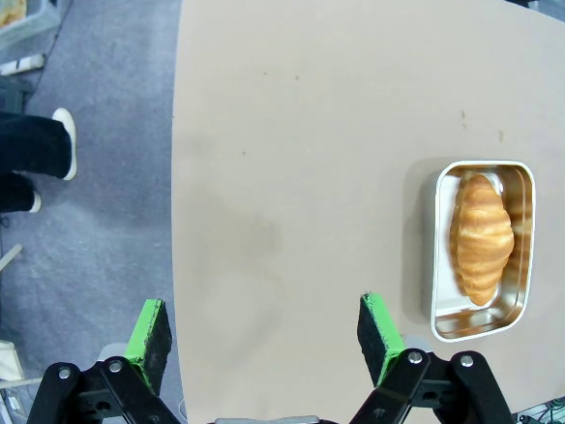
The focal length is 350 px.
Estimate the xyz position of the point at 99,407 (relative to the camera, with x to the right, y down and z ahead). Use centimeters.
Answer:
(-5.8, 6.2, 8.8)

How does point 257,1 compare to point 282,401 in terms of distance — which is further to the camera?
point 282,401

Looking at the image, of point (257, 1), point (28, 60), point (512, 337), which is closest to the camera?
point (257, 1)

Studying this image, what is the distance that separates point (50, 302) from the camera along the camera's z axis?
125.0 cm

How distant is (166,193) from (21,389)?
1.35 meters

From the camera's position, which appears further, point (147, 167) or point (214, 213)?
point (147, 167)

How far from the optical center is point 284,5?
1.109ft

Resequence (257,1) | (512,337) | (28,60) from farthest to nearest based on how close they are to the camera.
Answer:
(28,60) → (512,337) → (257,1)

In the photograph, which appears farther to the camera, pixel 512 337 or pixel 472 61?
pixel 512 337

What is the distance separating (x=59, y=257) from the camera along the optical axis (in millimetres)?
1226

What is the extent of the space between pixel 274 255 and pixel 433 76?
0.27 meters

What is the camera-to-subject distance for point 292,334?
1.236 feet

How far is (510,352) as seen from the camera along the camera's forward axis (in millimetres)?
387

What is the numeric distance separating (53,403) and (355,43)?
38.6 cm

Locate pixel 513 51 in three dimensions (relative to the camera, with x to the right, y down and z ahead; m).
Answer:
(0.293, -0.202, 0.345)

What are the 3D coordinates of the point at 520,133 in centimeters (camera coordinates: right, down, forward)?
(29.2, -9.7, 35.6)

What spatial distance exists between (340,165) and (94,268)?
121.3 cm

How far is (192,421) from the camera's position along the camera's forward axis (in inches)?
15.37

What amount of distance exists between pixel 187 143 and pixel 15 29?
1.45 meters

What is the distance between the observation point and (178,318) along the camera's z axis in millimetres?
373

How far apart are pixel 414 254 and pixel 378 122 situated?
0.487 ft

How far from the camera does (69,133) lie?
1125mm

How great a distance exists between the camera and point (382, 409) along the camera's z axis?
0.249 ft
